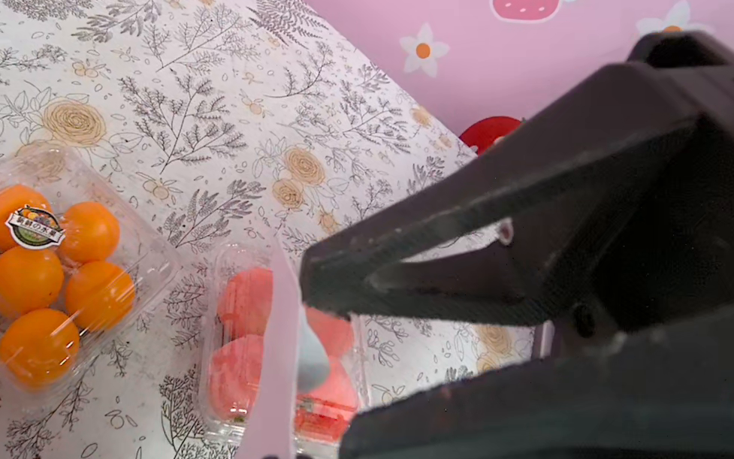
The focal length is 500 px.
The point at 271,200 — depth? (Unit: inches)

Its depth is about 14.7 inches.

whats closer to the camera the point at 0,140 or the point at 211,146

The point at 0,140 is the nearer one.

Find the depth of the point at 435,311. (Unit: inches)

5.4 inches, roughly.

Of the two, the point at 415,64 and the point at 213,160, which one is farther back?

The point at 415,64 is further away.

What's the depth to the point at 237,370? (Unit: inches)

9.4 inches from the camera.

